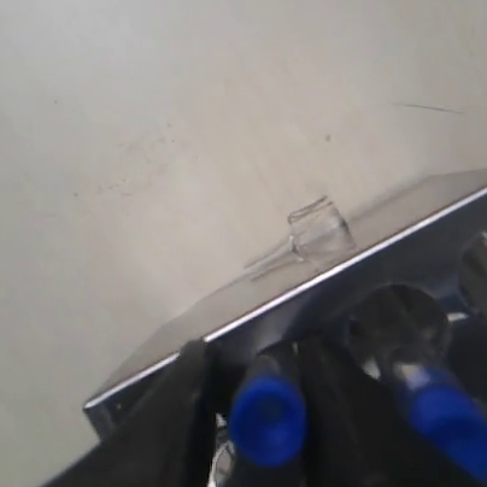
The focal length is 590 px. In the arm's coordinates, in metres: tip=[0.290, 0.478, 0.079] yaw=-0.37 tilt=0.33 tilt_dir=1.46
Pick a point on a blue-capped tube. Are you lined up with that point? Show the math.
Blue-capped tube: pixel (269, 420)
Spot straight below the gripper: (261, 382)
Error right in the picture ~ 0.003 m
Error up in the picture ~ 0.001 m
Picture right, in the arm's axes = (cos(yaw), sin(yaw)) = (cos(-0.37), sin(-0.37)) = (0.932, -0.362)
Picture up, in the arm's axes = (-sin(yaw), cos(yaw)) = (0.362, 0.932)
Move = error right * picture right + error up * picture up = 0.003 * (0.932, -0.362) + 0.001 * (0.362, 0.932) = (0.003, 0.000) m
New position = tip + move = (0.290, 0.478) + (0.003, 0.000) = (0.293, 0.478) m
Distance to move = sqrt(0.003**2 + 0.000**2) = 0.003 m
Lined up (within 0.02 m)? 0.003 < 0.02, so yes
